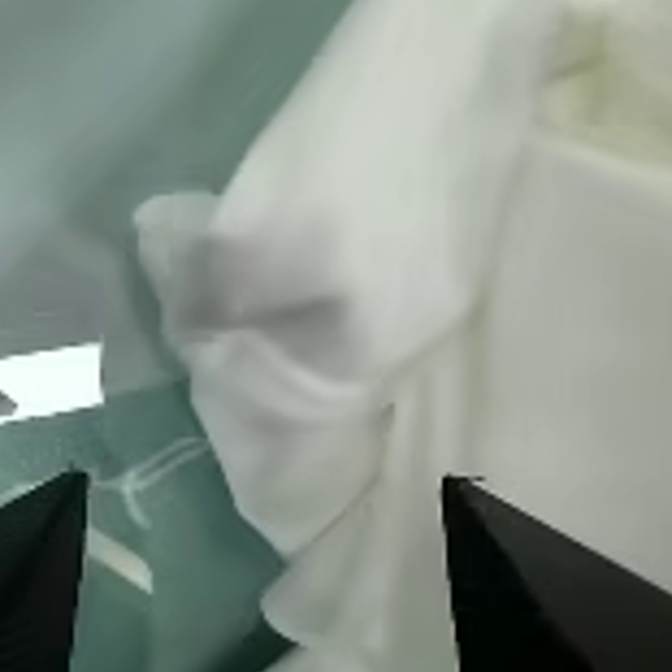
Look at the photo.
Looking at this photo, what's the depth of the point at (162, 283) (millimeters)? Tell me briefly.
175 mm from the camera.

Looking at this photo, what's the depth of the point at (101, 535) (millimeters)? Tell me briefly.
197 mm from the camera.

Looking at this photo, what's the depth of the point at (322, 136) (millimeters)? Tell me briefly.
184 mm from the camera.

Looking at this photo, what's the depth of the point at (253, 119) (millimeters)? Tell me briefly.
171 mm from the camera.

